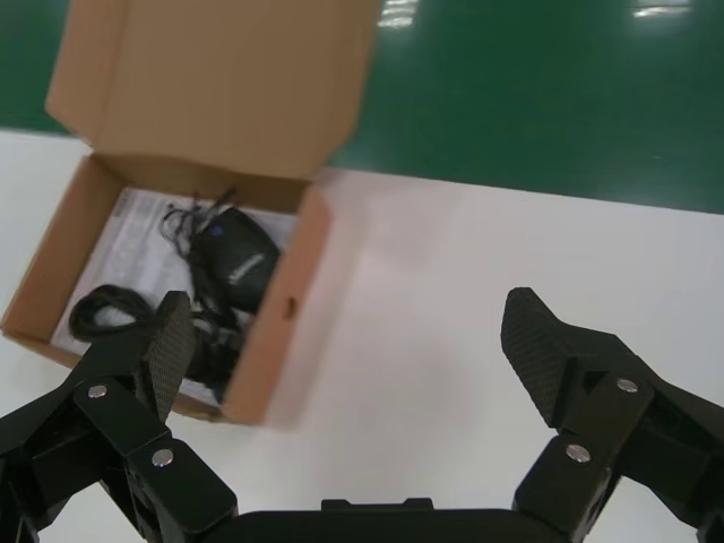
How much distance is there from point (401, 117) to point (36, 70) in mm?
1455

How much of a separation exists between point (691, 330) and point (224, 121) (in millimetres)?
379

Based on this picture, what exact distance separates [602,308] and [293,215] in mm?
264

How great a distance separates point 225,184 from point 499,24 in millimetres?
1094

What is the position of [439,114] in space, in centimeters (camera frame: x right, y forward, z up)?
(18.6, 122.5, 38.2)

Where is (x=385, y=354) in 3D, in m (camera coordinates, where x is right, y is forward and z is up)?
(0.017, 0.389, -0.065)

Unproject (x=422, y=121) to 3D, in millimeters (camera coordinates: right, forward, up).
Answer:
(146, 1234, 369)

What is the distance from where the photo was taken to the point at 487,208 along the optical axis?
41.0cm

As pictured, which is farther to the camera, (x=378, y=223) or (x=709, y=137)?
(x=709, y=137)

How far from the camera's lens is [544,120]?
1163 millimetres

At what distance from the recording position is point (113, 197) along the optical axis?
0.494m

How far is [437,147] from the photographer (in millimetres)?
1210

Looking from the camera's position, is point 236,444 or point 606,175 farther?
point 606,175

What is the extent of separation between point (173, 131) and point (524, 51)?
3.490 feet

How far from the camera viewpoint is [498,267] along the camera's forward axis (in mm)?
392

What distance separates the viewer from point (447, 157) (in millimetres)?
1196

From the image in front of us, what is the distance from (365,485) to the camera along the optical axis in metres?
0.357

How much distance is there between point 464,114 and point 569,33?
0.311 meters

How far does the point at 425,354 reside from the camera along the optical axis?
0.382 meters

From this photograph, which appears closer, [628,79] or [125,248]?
[125,248]

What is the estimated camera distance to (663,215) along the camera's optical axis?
379 mm
